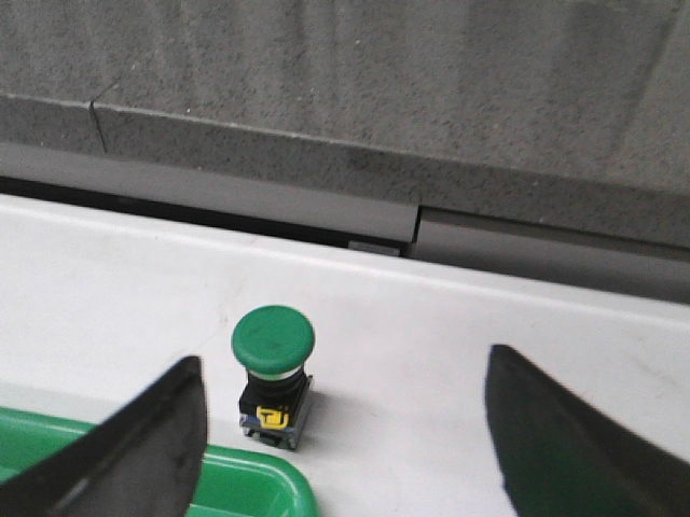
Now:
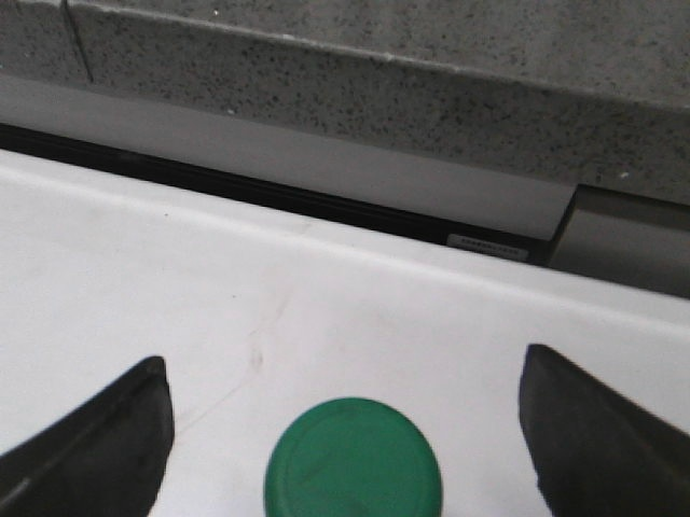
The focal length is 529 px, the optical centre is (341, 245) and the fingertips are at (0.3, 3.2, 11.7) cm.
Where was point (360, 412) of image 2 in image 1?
[276, 310]
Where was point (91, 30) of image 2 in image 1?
[107, 121]
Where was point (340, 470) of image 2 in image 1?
[266, 331]
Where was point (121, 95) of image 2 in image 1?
[125, 160]
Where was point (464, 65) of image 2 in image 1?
[337, 139]
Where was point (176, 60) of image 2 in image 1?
[164, 138]
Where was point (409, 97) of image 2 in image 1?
[307, 157]
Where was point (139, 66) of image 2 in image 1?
[139, 142]
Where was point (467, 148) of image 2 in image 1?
[345, 185]
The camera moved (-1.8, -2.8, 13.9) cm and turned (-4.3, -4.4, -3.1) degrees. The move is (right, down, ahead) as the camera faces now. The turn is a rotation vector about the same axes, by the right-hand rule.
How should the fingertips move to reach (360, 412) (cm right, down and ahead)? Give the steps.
In image 1: (276, 310)
Lens distortion: small
With the camera's turn undone = (276, 310) rotated by (4.3, 4.4, 3.1) degrees = (315, 267)
Shift in y = 267 - 412 = -145 px
Pixels from centre = 267 - 245 = 22 px
Depth = (focal length * move down - pixels from centre * move ahead) / shift = (529 * (-2.8) - 22 * 13.9) / (-145) = (-1481.2 - 305.8) / (-145) = -1787 / (-145) = 12.3 cm
Right of the camera = (x - centre x) * depth / focal length = (360 - 341) * 12.3 / 529 = 0.4 cm
Down from the camera = (y - centre y) * depth / focal length = (412 - 245) * 12.3 / 529 = 3.9 cm
From the fingertips = (right, down, depth) - fingertips = (0.4, 3.9, 12.3) - (0.3, 3.2, 11.7) = (0.1, 0.7, 0.6) cm
Between the fingers? yes
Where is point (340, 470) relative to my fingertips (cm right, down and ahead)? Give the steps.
In image 1: (266, 331)
Lens distortion: small
With the camera's turn undone = (266, 331) rotated by (4.3, 4.4, 3.1) degrees = (304, 287)
Shift in y = 287 - 470 = -183 px
Pixels from centre = 287 - 245 = 42 px
Depth = (focal length * move down - pixels from centre * move ahead) / shift = (529 * (-2.8) - 42 * 13.9) / (-183) = (-1481.2 - 583.8) / (-183) = -2065 / (-183) = 11.3 cm
Right of the camera = (x - centre x) * depth / focal length = (340 - 341) * 11.3 / 529 = 0.0 cm
Down from the camera = (y - centre y) * depth / focal length = (470 - 245) * 11.3 / 529 = 4.8 cm
From the fingertips = (right, down, depth) - fingertips = (0.0, 4.8, 11.3) - (0.3, 3.2, 11.7) = (-0.3, 1.6, -0.4) cm
Between the fingers? maybe
